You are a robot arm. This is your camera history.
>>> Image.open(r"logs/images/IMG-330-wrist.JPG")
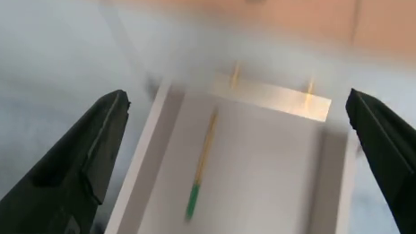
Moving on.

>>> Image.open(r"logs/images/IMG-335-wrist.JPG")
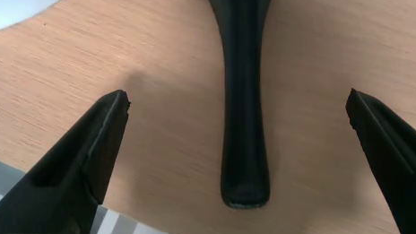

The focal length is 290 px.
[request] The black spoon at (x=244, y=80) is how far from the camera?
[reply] Roughly 142 millimetres
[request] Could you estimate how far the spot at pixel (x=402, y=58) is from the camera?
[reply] Roughly 157 millimetres
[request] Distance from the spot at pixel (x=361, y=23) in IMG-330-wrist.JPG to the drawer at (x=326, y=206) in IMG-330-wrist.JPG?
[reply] Roughly 380 millimetres
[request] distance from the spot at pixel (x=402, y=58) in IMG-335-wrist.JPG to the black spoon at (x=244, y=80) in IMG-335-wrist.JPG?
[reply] Roughly 93 millimetres
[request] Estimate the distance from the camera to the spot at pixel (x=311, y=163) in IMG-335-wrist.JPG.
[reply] Roughly 144 millimetres
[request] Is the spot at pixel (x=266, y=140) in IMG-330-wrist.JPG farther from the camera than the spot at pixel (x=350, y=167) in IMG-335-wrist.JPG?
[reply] Yes
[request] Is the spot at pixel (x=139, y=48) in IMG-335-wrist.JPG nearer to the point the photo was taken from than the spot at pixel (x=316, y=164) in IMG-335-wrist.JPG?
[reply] No
